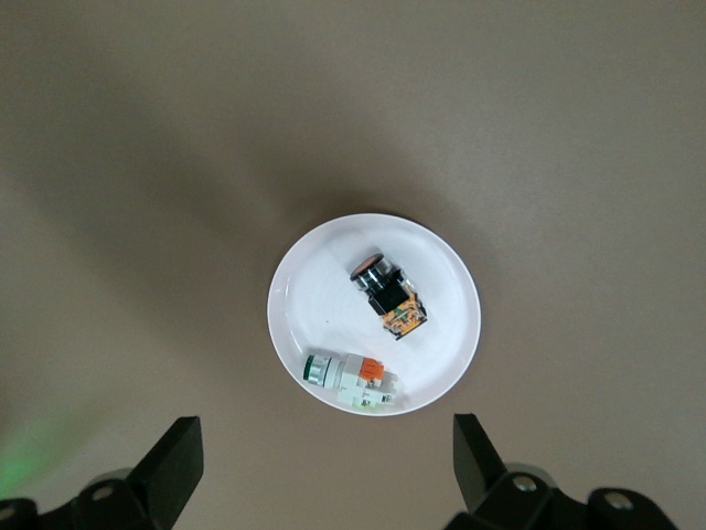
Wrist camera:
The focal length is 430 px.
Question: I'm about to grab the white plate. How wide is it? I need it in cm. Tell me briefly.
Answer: About 18 centimetres across.

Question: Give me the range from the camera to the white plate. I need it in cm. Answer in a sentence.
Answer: I'd estimate 39 centimetres.

